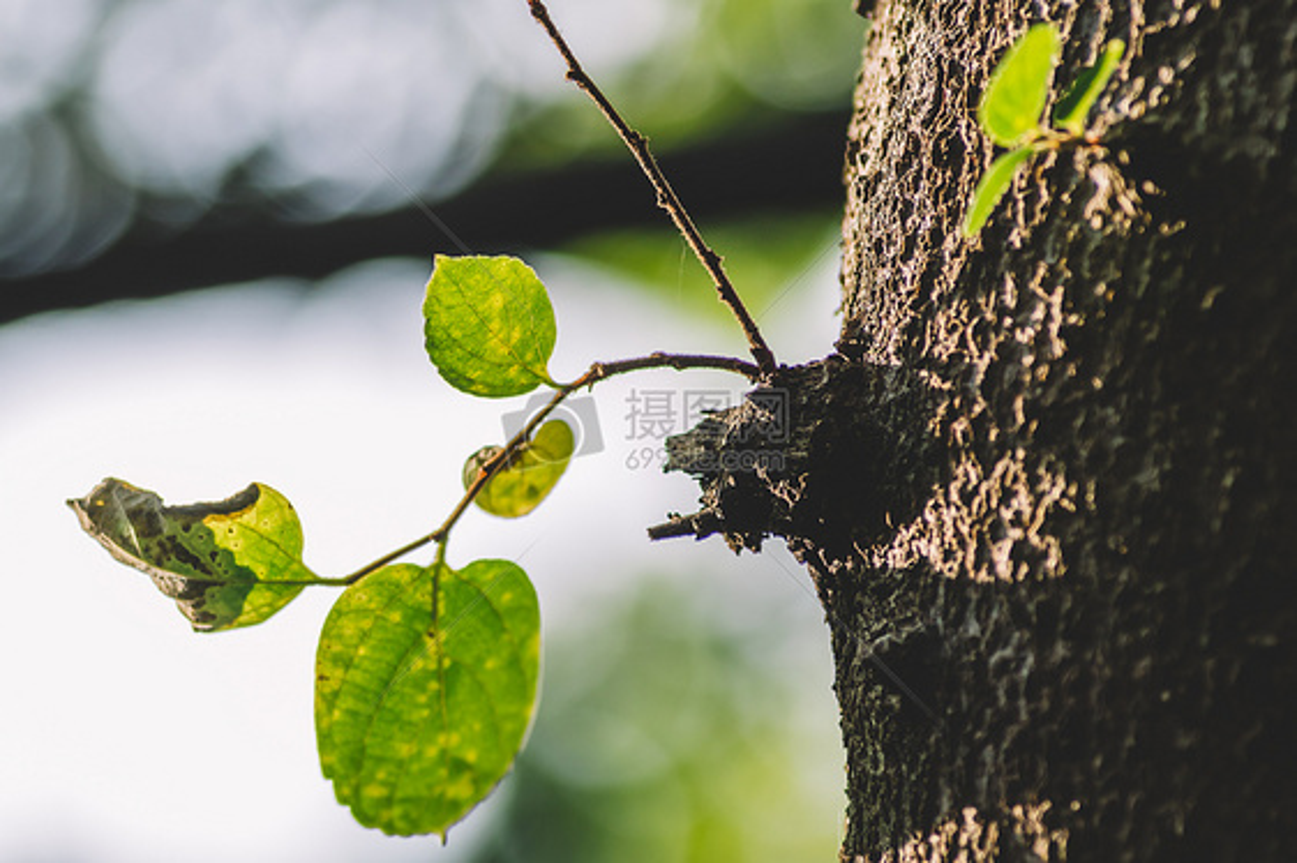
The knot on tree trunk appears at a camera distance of 7.2 inches.
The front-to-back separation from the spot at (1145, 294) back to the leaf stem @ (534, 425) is 2.4 inches.
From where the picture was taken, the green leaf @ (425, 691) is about 7.6 inches away.
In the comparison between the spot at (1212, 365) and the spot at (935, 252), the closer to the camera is the spot at (1212, 365).
